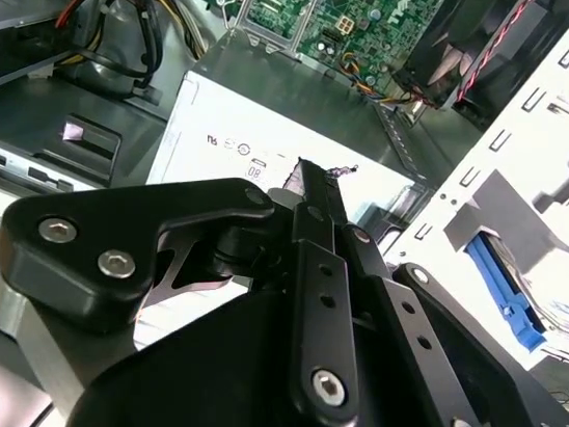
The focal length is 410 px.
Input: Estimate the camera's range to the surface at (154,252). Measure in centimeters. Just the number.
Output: 7.8
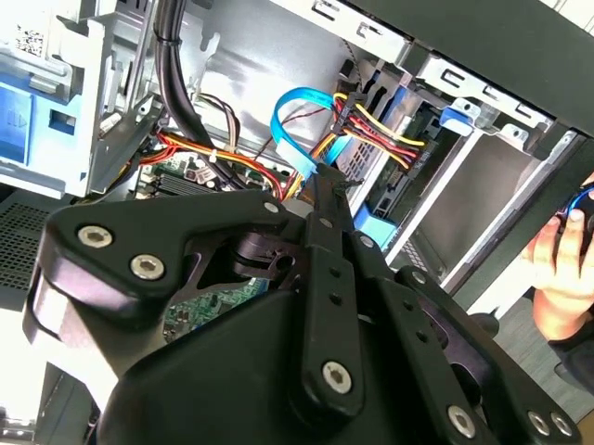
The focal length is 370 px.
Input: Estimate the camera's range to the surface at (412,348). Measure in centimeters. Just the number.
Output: 7.9
